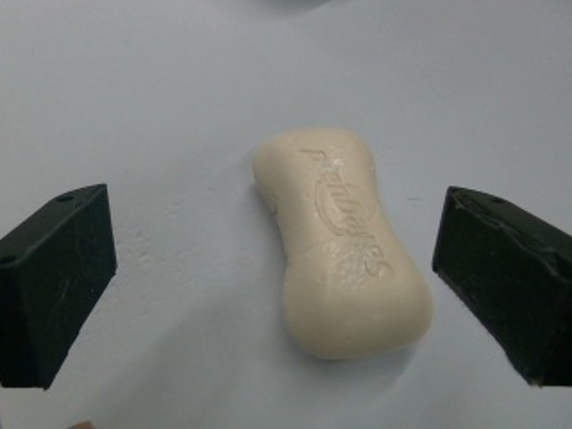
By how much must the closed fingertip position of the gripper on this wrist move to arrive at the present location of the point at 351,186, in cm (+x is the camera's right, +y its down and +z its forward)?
(2.9, -0.6, 3.7)

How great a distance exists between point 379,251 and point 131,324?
92 millimetres

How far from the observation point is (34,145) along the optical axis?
0.567 feet

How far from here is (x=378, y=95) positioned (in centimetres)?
22.1

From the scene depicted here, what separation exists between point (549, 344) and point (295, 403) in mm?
85

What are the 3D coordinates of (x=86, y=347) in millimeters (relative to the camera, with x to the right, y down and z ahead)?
(-71, 47, 131)

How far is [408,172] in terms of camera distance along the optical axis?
19.4cm

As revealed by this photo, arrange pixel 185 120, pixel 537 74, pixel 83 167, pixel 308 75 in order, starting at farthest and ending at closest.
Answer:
pixel 537 74 > pixel 308 75 > pixel 185 120 > pixel 83 167

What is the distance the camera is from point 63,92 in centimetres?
19.3

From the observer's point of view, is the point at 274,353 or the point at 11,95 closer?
the point at 274,353

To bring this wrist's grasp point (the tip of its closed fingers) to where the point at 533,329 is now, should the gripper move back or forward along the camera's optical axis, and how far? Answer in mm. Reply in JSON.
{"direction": "back", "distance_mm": 32}

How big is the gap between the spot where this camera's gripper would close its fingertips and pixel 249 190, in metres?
0.069

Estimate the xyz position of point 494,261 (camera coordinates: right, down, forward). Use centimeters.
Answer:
(4.3, 1.0, 8.4)

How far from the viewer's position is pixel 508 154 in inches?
8.25

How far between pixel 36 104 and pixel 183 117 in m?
0.075

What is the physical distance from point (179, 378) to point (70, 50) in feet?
0.624

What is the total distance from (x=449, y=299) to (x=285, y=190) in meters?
0.080

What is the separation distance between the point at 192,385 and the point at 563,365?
0.104 metres

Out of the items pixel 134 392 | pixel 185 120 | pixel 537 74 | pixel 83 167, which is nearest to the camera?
pixel 134 392

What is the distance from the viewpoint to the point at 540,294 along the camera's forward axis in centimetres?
7.3

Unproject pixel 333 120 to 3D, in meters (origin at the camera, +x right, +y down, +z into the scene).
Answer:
(0.024, -0.049, 0.206)

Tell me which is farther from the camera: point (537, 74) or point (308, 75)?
point (537, 74)

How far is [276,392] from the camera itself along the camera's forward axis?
133 mm

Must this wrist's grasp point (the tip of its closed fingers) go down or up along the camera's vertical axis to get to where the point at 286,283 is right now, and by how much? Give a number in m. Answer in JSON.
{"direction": "down", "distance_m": 0.028}

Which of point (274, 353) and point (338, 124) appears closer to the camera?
point (274, 353)

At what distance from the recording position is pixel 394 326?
0.412 feet

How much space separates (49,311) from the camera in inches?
2.74
